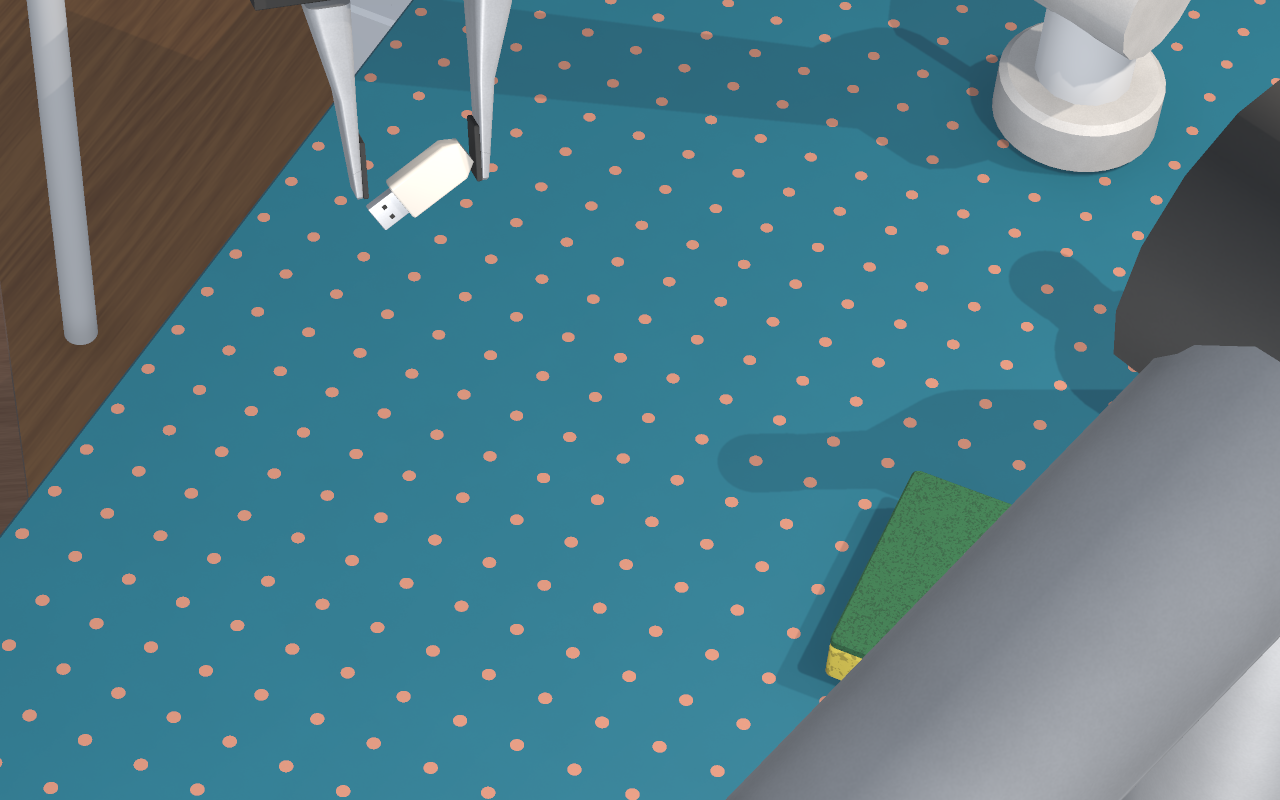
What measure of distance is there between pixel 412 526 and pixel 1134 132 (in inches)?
17.84

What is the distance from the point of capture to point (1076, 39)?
1.745 meters

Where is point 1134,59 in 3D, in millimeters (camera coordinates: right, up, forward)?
(261, 179, 1768)

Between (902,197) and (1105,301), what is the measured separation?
0.403 ft

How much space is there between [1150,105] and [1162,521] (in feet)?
3.655

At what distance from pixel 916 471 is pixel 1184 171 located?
288mm

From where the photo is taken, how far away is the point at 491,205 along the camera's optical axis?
1.753 m

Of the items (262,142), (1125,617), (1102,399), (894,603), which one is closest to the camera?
(1125,617)

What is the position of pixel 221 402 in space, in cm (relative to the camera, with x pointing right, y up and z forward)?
(-20.7, -0.1, 165.7)

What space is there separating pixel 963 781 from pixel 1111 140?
1.118m

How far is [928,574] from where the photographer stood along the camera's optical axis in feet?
5.171

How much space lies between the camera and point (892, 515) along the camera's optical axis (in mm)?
1598

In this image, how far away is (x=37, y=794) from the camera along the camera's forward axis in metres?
1.504

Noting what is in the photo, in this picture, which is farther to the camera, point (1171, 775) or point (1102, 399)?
point (1102, 399)

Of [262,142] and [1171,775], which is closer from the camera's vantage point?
[1171,775]

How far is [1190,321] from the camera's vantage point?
0.708 meters

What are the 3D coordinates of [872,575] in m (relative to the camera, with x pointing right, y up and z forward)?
(0.109, -0.082, 1.574)

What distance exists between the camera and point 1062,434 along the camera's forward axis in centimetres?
167.5

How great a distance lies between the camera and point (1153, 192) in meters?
1.787

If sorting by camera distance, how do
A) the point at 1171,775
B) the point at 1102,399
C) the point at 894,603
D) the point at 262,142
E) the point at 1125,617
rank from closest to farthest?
the point at 1125,617 → the point at 1171,775 → the point at 894,603 → the point at 1102,399 → the point at 262,142

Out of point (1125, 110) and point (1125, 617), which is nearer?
point (1125, 617)

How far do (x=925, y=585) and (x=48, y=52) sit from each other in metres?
1.184

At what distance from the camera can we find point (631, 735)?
5.062 feet
